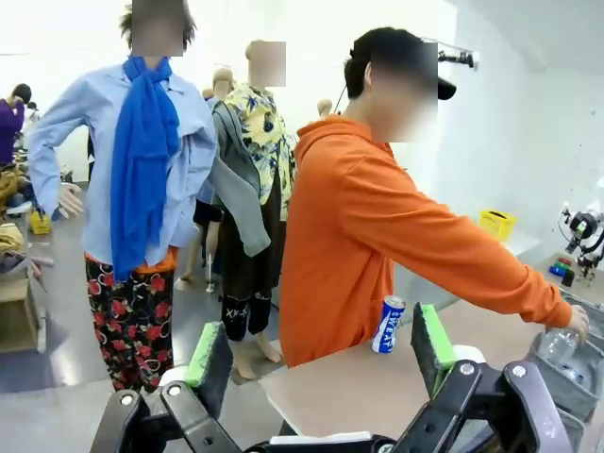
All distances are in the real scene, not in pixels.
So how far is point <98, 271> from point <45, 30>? Approx. 441.6 centimeters
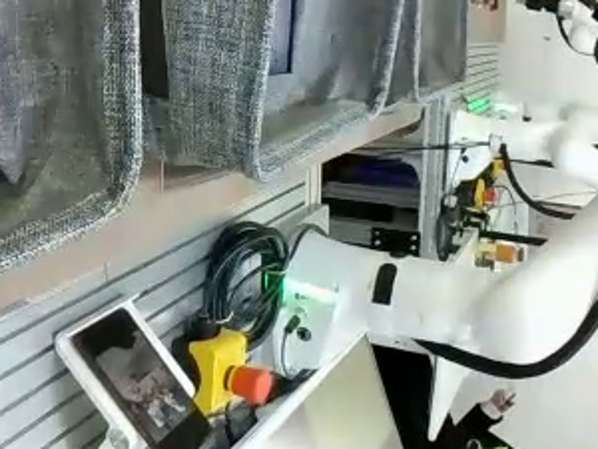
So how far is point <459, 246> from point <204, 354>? Approx. 148.4 centimeters
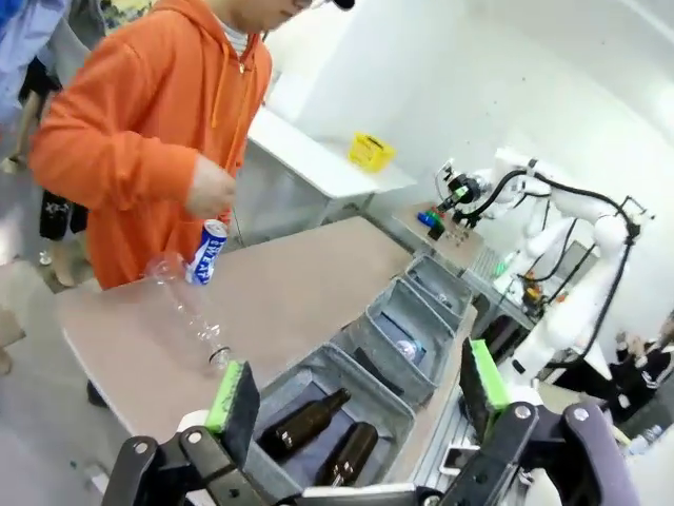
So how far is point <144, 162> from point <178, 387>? Approx. 33.1 centimeters
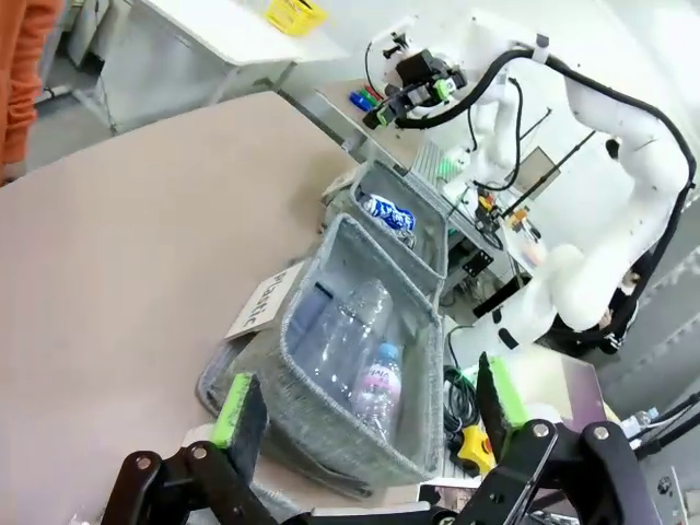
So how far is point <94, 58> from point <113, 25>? Approx. 35.4 centimeters
